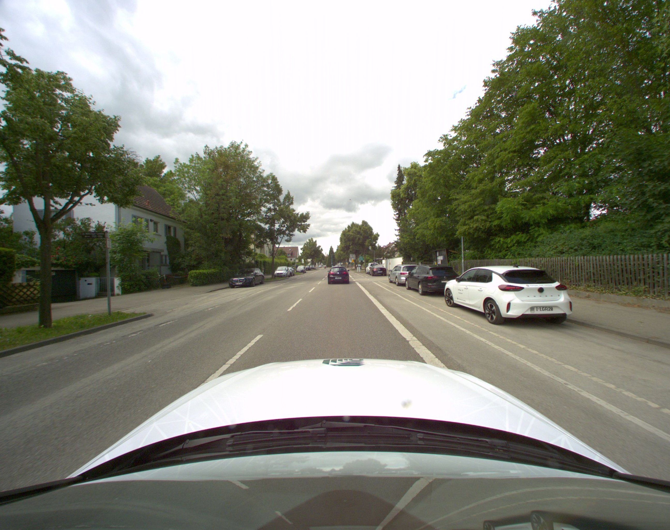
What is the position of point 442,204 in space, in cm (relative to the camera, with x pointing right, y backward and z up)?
(841, -2053, 474)

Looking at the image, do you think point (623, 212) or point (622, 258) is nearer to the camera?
point (622, 258)

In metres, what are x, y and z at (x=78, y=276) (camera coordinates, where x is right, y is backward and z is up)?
(-17.26, -16.58, -0.85)

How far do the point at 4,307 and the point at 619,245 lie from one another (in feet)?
67.6

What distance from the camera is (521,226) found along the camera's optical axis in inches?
513

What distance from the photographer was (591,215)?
14.0 meters

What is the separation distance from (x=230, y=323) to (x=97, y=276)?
16.8 meters

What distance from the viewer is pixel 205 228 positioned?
23.4 meters

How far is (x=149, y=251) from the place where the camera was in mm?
20441

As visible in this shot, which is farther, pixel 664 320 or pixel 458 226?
pixel 458 226

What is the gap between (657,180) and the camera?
731cm

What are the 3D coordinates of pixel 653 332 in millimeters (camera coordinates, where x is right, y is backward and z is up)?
(6163, -4926, -1330)

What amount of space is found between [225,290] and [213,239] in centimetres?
820

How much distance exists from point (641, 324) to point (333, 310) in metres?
7.40

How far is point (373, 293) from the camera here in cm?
1331

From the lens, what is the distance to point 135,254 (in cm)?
1840

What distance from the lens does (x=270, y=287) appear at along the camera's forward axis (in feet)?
62.4

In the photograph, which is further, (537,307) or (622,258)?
(622,258)

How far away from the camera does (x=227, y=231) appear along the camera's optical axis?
24415mm

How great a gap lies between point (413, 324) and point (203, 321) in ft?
19.7

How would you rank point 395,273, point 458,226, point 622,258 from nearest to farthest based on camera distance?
point 622,258 < point 458,226 < point 395,273

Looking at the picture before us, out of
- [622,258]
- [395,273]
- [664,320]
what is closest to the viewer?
[664,320]

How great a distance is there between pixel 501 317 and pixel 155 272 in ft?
72.7
